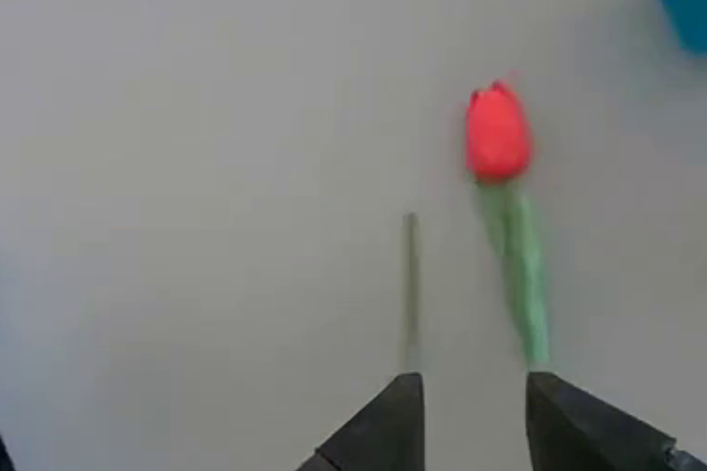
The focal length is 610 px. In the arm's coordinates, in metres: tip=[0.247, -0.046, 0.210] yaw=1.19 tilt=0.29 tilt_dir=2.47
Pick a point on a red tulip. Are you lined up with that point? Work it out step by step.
Red tulip: pixel (498, 133)
Going straight down, the gripper lands at: (400, 305)
Gap right in the picture ≈ 0.048 m
Gap up in the picture ≈ 0.087 m
Picture right, in the arm's axes = (cos(yaw), sin(yaw)) = (cos(1.19), sin(1.19)) = (0.372, 0.928)
Picture up, in the arm's axes = (-sin(yaw), cos(yaw)) = (-0.928, 0.372)
Move = gap right * picture right + gap up * picture up = 0.048 * (0.372, 0.928) + 0.087 * (-0.928, 0.372) = (-0.063, 0.077) m
New position = tip + move = (0.247, -0.046) + (-0.063, 0.077) = (0.184, 0.031) m
Distance to move = sqrt((-0.063)^2 + 0.077^2) = 0.099 m
Lined up (within 0.02 m)? 0.099 >= 0.02, so no
